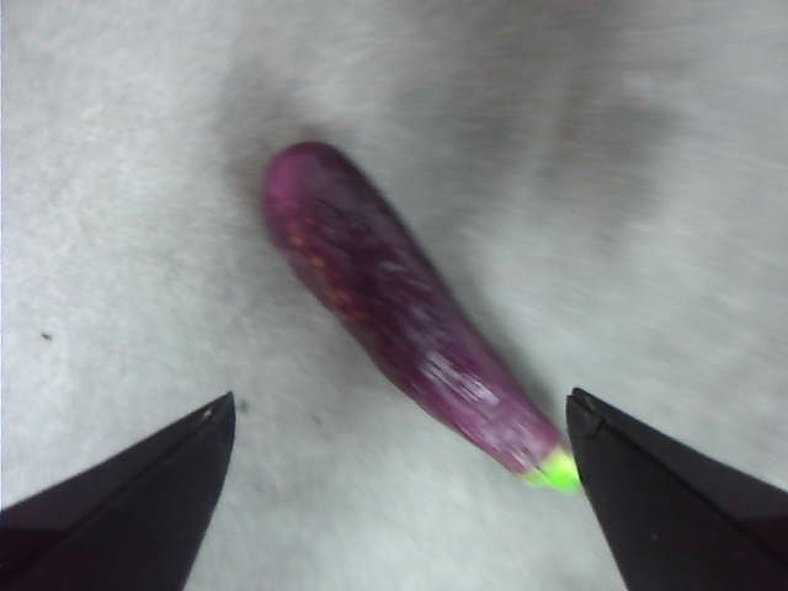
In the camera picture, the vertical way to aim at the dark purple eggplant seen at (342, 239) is up.
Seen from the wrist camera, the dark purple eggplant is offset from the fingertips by 2.0 centimetres to the left.
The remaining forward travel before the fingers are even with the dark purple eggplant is 6.5 centimetres.
